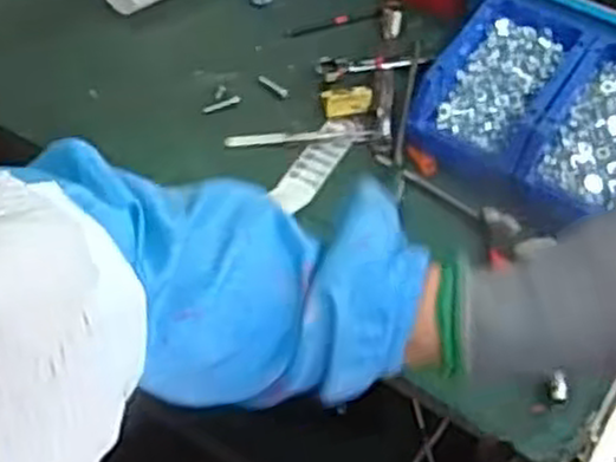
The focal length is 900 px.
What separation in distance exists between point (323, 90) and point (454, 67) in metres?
0.12

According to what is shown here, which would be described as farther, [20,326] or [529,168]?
[529,168]

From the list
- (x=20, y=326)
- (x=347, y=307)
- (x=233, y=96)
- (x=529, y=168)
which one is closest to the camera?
(x=20, y=326)

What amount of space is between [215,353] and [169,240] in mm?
51

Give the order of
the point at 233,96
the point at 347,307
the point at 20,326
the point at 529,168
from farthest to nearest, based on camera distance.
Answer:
the point at 233,96
the point at 529,168
the point at 347,307
the point at 20,326

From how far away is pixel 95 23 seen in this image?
898 mm

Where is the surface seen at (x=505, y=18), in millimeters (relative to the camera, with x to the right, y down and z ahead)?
(180, -194, 803)

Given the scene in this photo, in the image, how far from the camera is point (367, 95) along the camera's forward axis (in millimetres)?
814

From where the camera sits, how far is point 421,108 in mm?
770

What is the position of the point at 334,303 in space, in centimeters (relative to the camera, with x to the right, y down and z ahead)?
(1.0, 2.8, 36.2)

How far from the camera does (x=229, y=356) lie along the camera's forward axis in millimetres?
383

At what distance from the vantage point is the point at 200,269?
37.5 centimetres

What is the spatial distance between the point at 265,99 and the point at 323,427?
1.393ft

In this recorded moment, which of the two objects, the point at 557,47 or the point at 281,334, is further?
the point at 557,47

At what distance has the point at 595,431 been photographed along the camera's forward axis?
0.65 m

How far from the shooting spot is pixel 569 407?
64.9 cm

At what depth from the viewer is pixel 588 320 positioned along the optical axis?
0.38 m

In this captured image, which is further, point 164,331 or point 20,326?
point 164,331

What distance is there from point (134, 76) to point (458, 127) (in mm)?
308

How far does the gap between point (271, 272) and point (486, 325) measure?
9.5 centimetres

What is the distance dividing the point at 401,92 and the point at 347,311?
50.3cm

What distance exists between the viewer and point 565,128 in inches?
29.56

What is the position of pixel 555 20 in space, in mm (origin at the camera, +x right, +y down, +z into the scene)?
(225, -191, 799)
